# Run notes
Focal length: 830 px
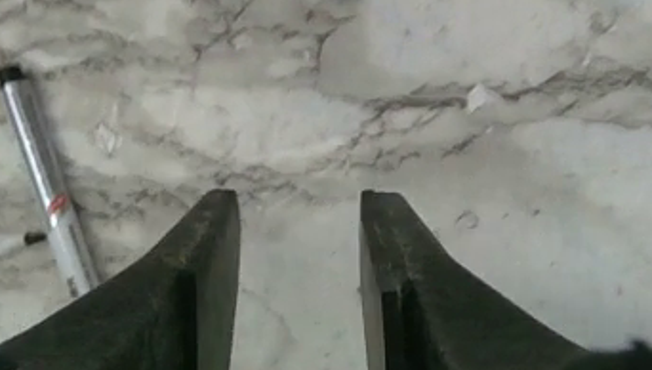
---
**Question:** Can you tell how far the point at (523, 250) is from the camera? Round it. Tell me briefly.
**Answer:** Approximately 24 cm.

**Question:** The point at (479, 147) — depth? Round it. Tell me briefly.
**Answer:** Close to 25 cm.

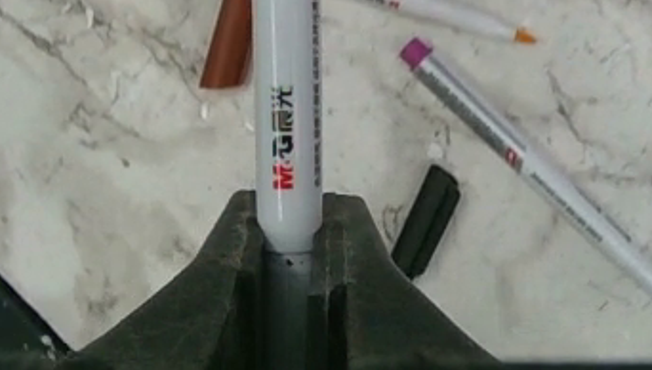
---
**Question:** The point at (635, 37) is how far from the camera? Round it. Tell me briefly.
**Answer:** 26 cm from the camera.

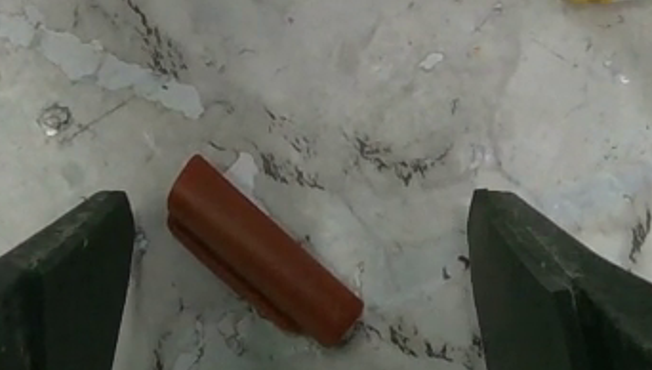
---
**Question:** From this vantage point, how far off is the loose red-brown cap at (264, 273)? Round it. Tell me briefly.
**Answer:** Its depth is about 15 cm.

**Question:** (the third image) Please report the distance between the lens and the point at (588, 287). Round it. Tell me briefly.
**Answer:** I'd say 10 cm.

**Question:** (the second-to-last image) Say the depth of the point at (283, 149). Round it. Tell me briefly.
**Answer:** It's roughly 12 cm from the lens.

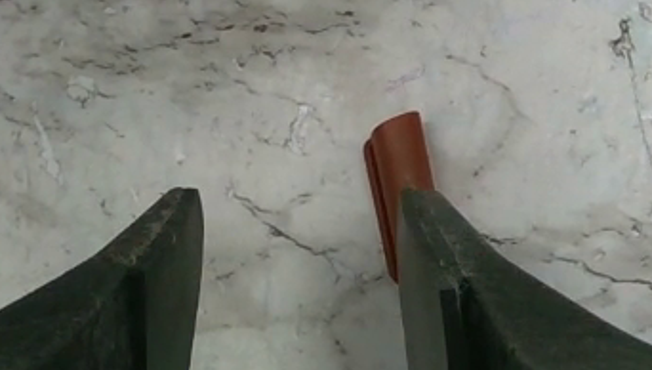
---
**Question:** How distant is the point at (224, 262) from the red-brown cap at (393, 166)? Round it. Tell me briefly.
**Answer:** Best guess: 5 cm.

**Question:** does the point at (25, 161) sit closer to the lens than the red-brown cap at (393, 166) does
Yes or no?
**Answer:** no

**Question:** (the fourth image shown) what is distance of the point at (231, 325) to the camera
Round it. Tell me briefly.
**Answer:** The depth is 20 cm.

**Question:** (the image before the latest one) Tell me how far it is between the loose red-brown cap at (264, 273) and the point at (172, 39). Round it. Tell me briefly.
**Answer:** About 5 cm.

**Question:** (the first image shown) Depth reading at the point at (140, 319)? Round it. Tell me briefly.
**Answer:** Maybe 9 cm.

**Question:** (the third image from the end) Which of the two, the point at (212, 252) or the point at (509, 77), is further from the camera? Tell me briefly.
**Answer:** My answer is the point at (509, 77).

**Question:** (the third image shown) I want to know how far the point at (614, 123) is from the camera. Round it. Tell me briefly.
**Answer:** Its depth is about 16 cm.

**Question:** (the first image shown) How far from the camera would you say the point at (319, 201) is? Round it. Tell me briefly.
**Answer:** The point at (319, 201) sits about 26 cm away.

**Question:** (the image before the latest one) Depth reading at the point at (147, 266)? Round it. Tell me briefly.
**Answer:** Roughly 16 cm from the viewpoint.

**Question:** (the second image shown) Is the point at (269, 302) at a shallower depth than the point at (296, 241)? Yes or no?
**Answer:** yes

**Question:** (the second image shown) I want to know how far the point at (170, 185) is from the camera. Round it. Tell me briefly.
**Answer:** Approximately 30 cm.

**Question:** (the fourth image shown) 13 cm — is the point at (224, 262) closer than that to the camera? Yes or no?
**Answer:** no

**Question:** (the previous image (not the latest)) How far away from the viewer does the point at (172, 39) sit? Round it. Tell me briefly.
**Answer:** Estimated at 16 cm.

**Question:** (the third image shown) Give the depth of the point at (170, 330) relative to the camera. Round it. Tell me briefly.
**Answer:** The depth is 16 cm.

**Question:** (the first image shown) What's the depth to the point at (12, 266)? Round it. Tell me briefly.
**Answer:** The point at (12, 266) sits about 28 cm away.

